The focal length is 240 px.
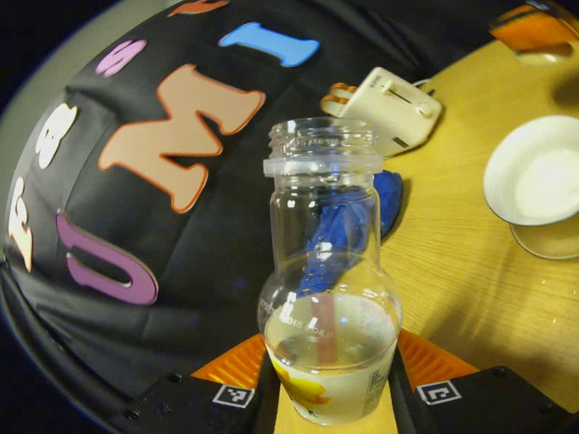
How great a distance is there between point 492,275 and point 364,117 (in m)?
0.327

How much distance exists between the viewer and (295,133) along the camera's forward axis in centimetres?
8.1

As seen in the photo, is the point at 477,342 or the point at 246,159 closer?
the point at 477,342

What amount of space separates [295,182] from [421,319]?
0.610 feet

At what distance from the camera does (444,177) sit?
0.260 m

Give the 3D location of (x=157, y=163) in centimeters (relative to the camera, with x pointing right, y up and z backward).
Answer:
(-30.0, 13.6, -46.8)

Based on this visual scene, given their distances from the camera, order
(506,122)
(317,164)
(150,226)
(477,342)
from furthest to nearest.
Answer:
(150,226) > (506,122) > (477,342) > (317,164)

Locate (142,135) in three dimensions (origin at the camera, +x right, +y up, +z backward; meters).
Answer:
(-0.358, 0.218, -0.458)

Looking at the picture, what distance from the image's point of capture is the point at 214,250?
501 mm

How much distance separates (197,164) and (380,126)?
374 millimetres

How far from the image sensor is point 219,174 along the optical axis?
491 millimetres

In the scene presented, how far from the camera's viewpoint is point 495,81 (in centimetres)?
21.5

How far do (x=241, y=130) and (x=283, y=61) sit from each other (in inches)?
9.46

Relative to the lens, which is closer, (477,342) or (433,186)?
(477,342)

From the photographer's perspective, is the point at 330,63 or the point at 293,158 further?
the point at 330,63

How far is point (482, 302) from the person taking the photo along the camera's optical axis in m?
0.122

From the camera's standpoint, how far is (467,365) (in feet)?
0.207

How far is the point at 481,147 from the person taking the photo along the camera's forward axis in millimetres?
206

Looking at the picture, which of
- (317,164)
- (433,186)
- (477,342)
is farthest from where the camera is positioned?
(433,186)

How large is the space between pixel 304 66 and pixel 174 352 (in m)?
0.892

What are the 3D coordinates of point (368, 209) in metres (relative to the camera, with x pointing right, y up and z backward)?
(0.028, 0.003, -0.082)

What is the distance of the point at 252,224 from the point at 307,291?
43.1 cm

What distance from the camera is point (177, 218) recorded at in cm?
48.5
